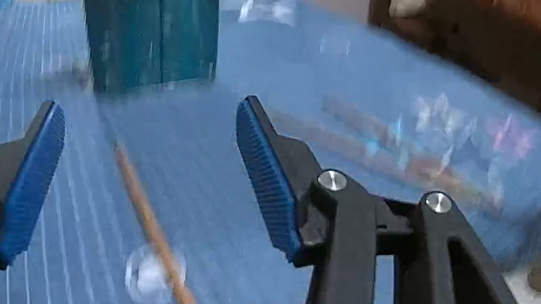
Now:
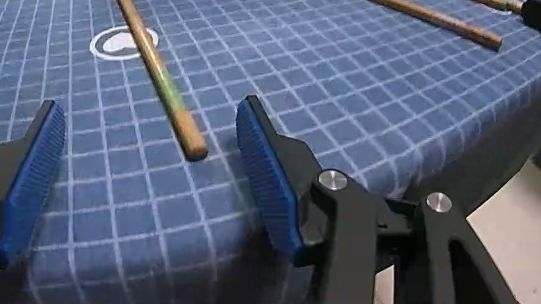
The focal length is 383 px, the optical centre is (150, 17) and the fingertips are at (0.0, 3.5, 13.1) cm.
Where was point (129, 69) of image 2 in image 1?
out of view
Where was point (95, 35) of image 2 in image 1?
[127, 263]
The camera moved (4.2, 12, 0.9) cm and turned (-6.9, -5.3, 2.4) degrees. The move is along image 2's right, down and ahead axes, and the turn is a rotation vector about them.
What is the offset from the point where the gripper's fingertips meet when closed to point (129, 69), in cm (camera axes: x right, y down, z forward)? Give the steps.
Match in image 1: out of view, so can't triangulate
Depth by eye ≈ 17.6 cm
Right of the camera = (x - centre x) · depth / focal length = (129 - 150) · 17.6 / 383 = -1.0 cm
Down from the camera = (y - centre y) · depth / focal length = (69 - 17) · 17.6 / 383 = 2.4 cm
From the fingertips = (right, down, depth) - fingertips = (-1.0, 2.4, 17.6) - (0.0, 3.5, 13.1) = (-1.0, -1.1, 4.5) cm
Between the fingers? no
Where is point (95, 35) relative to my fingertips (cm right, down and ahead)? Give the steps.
Match in image 1: (127, 263)
Lens distortion: too large to triangulate
Depth by eye ≈ 21.3 cm
Right of the camera = (x - centre x) · depth / focal length = (95 - 150) · 21.3 / 383 = -3.1 cm
Down from the camera = (y - centre y) · depth / focal length = (35 - 17) · 21.3 / 383 = 1.0 cm
From the fingertips = (right, down, depth) - fingertips = (-3.1, 1.0, 21.3) - (0.0, 3.5, 13.1) = (-3.1, -2.5, 8.2) cm
Between the fingers? no
